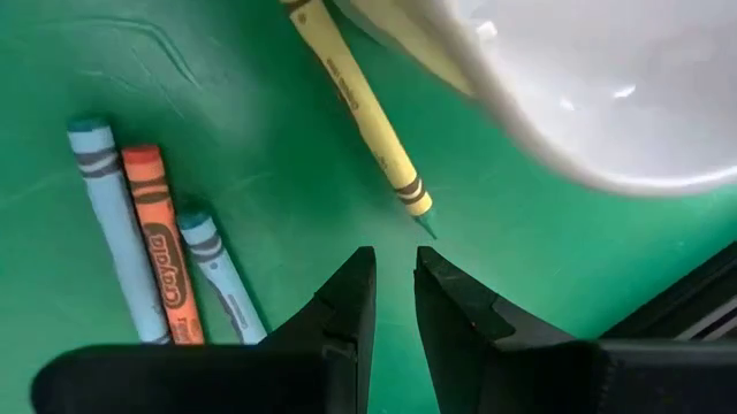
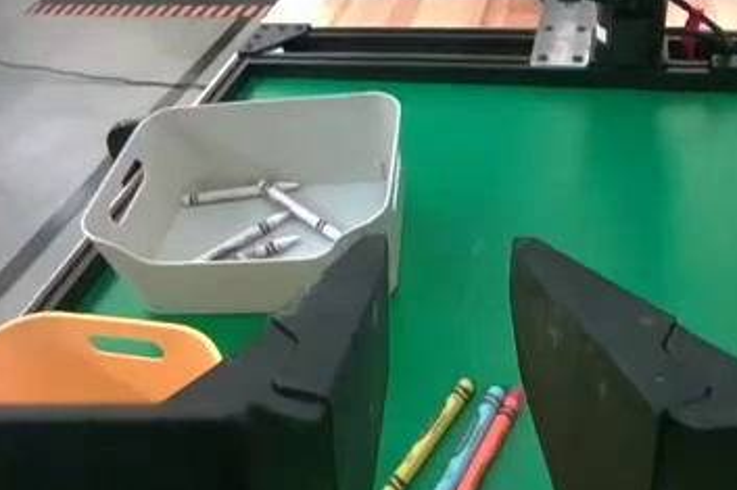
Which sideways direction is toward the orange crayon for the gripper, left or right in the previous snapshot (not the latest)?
left

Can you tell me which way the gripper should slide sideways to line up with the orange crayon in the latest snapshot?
right

